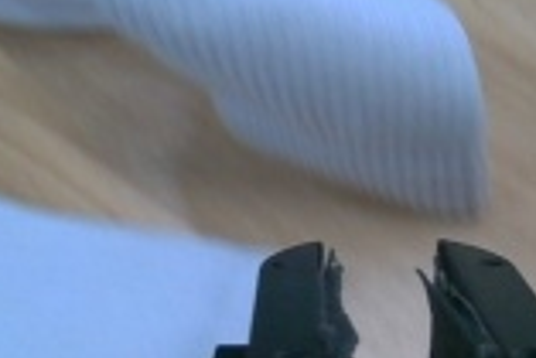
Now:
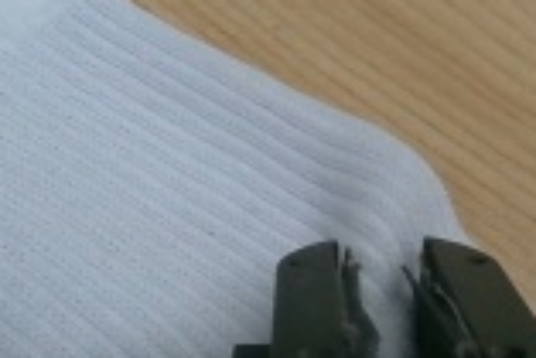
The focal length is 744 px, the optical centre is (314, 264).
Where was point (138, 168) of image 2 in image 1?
hidden
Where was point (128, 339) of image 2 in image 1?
out of view
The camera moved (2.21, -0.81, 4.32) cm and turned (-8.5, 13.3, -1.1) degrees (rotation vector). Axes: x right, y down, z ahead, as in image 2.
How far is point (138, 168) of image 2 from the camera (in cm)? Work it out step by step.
In image 1: hidden, so can't triangulate
Estimated depth: about 10.6 cm
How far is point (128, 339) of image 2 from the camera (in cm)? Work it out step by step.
In image 1: out of view, so can't triangulate
Estimated depth: about 9.6 cm
